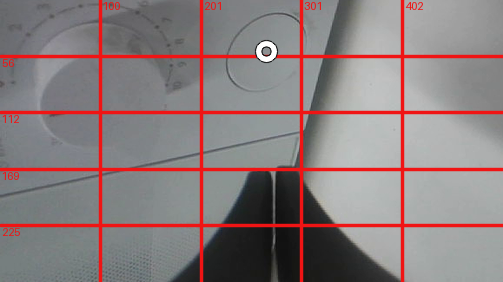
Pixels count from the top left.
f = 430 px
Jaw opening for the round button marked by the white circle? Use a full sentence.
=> The estimated width of the round button marked by the white circle is 35 millimeters.
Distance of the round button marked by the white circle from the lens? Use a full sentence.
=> The distance between the camera and the round button marked by the white circle comes out to 169 millimeters.
